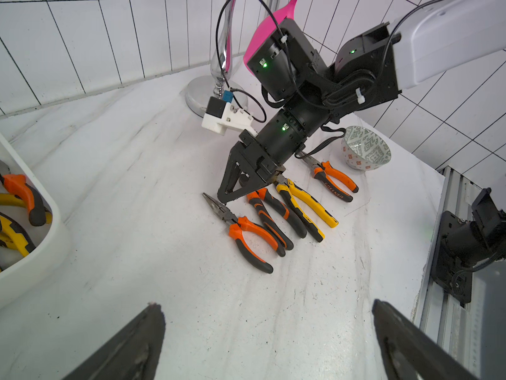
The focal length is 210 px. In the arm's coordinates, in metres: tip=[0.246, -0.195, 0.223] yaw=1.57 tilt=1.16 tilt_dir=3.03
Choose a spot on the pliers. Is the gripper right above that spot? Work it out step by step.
Pliers: at (238, 224)
Where the gripper would land: (219, 350)
Offset right in the image ≈ 0.011 m
Offset up in the image ≈ 0.153 m
Image right, in the arm's axes = (cos(yaw), sin(yaw)) = (cos(1.57), sin(1.57)) = (0.001, 1.000)
Image up, in the arm's axes = (-sin(yaw), cos(yaw)) = (-1.000, 0.001)
Move = offset right × image right + offset up × image up = 0.011 × (0.001, 1.000) + 0.153 × (-1.000, 0.001) = (-0.153, 0.011) m
New position = tip + move = (0.246, -0.195) + (-0.153, 0.011) = (0.093, -0.184) m
Length of the move = √((-0.153)² + 0.011²) = 0.153 m
Lined up (within 0.02 m)? 0.153 ≥ 0.02, so no
